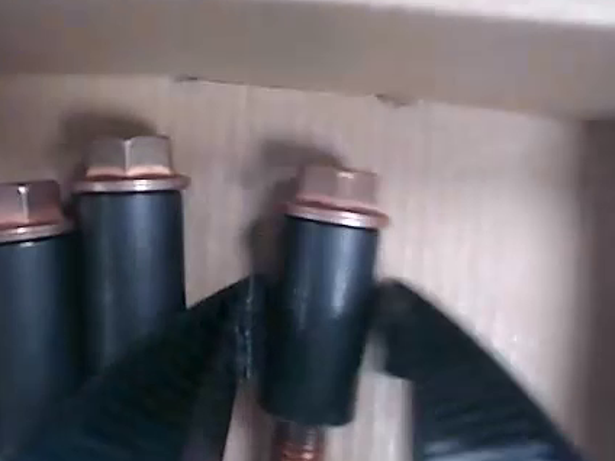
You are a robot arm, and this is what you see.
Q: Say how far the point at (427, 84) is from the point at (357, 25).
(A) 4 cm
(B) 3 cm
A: B
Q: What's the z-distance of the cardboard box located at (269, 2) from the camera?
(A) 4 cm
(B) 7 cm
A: B
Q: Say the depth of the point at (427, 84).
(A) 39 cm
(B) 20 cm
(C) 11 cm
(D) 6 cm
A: C
